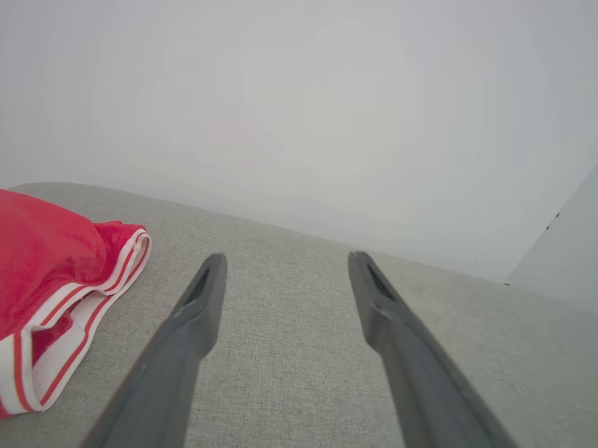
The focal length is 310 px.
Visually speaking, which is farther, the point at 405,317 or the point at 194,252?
the point at 194,252

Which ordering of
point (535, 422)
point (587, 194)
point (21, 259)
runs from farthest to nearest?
point (587, 194), point (535, 422), point (21, 259)

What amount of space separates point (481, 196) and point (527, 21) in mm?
325

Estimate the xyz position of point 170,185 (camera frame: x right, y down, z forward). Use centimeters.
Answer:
(-24.4, -7.3, 57.2)

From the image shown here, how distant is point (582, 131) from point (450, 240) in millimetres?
333

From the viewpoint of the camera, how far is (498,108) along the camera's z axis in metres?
0.566

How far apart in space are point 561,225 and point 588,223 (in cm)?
5.7

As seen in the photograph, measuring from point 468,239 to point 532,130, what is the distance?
0.260m

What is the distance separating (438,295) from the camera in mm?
384

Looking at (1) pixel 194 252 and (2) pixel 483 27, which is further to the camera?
(2) pixel 483 27

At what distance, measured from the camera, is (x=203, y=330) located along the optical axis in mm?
78

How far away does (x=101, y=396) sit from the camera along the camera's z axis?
0.192m

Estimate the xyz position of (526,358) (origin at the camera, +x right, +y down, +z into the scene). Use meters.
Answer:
(0.241, 0.143, 0.328)

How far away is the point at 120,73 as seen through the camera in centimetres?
47.3

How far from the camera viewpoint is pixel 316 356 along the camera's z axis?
0.264m

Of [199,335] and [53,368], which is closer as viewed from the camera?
[199,335]

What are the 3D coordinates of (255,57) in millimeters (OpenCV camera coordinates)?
(-70, -269, 483)

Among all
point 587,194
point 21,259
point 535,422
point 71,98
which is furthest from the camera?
point 587,194

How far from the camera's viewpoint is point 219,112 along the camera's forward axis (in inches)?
20.45

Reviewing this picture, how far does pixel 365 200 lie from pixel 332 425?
1.544 feet

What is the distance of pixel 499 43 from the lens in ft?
1.670

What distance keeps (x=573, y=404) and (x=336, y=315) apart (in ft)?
0.794

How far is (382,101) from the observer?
1.770 feet
